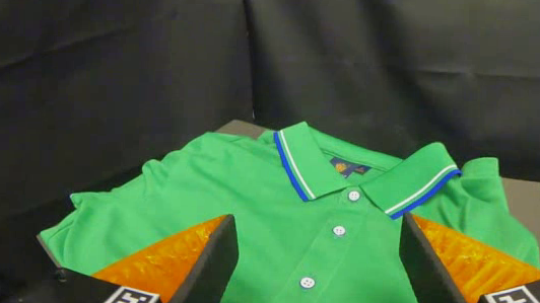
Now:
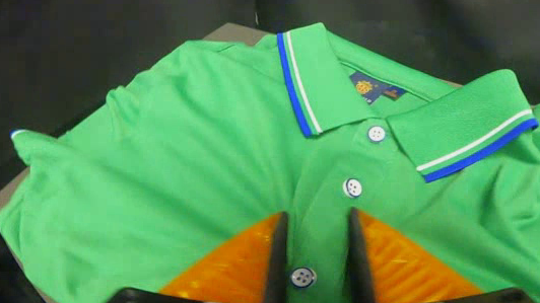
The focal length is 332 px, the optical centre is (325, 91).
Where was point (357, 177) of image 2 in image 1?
[342, 224]
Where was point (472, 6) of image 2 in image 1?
[444, 94]
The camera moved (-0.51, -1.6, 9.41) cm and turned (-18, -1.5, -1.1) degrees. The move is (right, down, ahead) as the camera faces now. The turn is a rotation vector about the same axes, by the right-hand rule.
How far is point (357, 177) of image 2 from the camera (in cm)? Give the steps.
Match in image 1: (342, 224)
Lens distortion: too large to triangulate
Depth by eye ≈ 16.2 cm
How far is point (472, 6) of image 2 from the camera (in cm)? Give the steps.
Match in image 1: (444, 94)
Lens distortion: too large to triangulate
Depth by eye ≈ 69.1 cm
